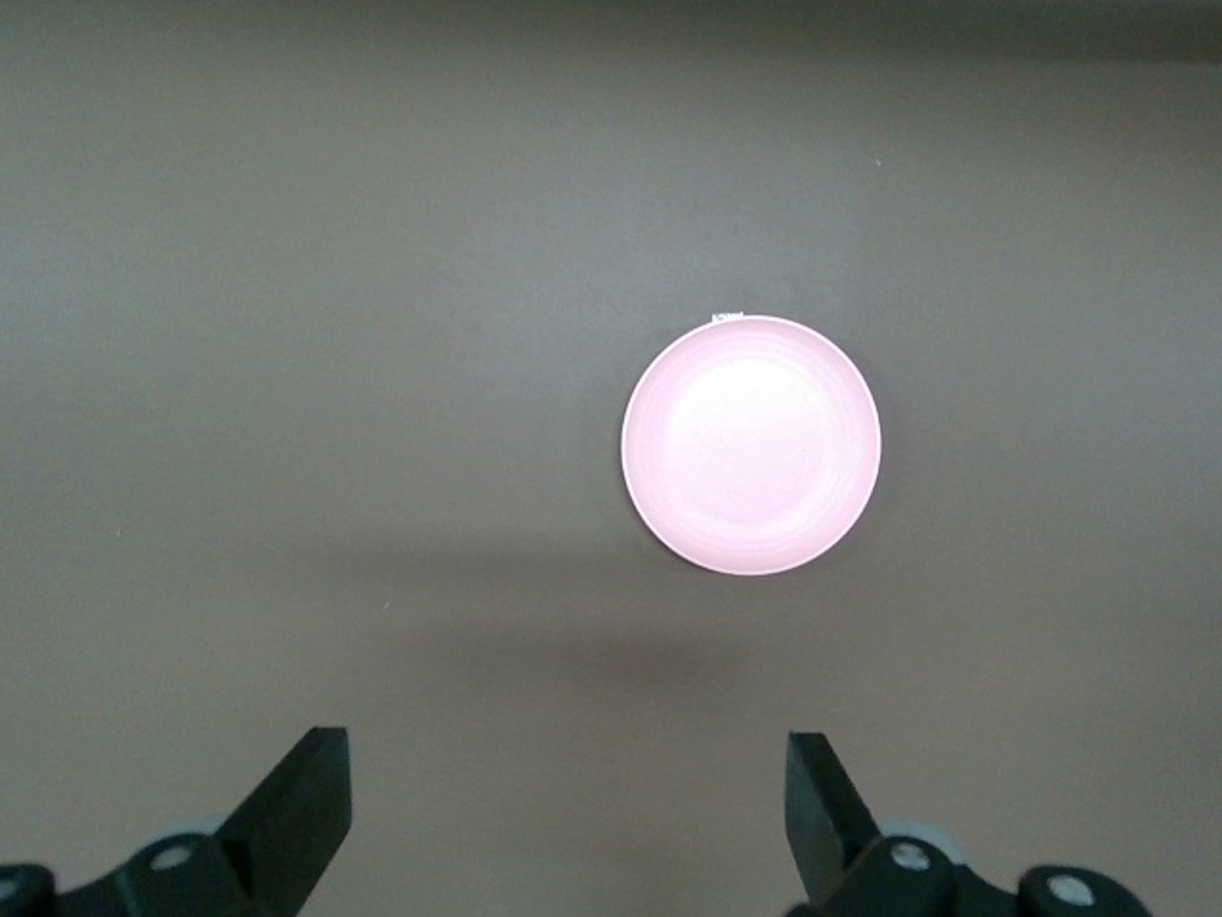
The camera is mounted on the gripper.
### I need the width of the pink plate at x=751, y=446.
Something like 0.199 metres.

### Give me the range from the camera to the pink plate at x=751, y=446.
Roughly 0.581 metres from the viewpoint.

